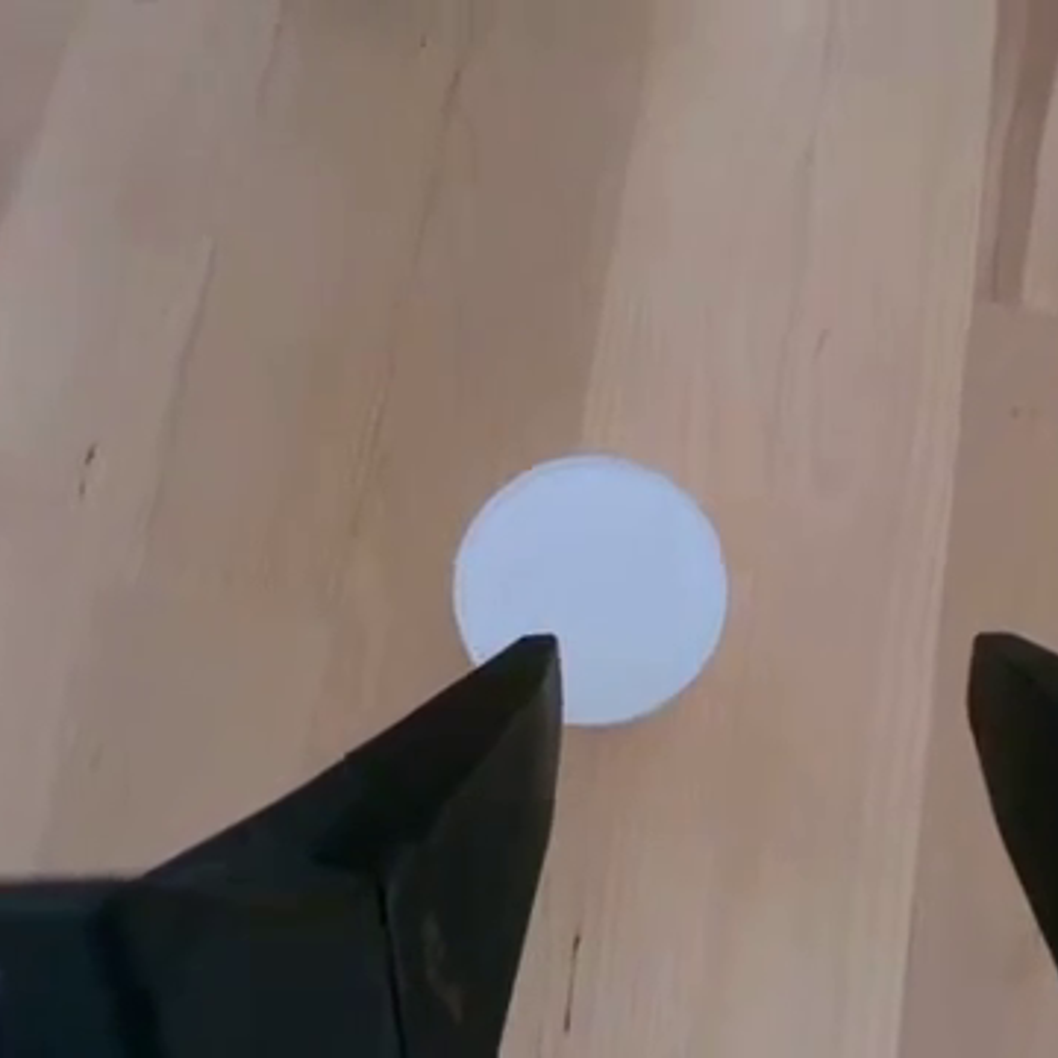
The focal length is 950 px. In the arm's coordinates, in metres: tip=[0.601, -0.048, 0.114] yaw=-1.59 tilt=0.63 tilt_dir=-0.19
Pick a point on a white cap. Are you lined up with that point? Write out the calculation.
White cap: pixel (589, 586)
Where the gripper would land if lowered vertically: (656, 730)
Error right in the picture ≈ -0.018 m
Error up in the picture ≈ 0.020 m
Picture right, in the arm's axes = (cos(yaw), sin(yaw)) = (cos(-1.59), sin(-1.59)) = (-0.019, -1.000)
Picture up, in the arm's axes = (-sin(yaw), cos(yaw)) = (1.000, -0.019)
Move = error right * picture right + error up * picture up = -0.018 * (-0.019, -1.000) + 0.020 * (1.000, -0.019) = (0.020, 0.018) m
Target = tip + move = (0.601, -0.048) + (0.020, 0.018) = (0.621, -0.030) m
Length of the move = sqrt(0.020^2 + 0.018^2) = 0.027 m
Lined up (within 0.02 m)? 0.027 >= 0.02, so no
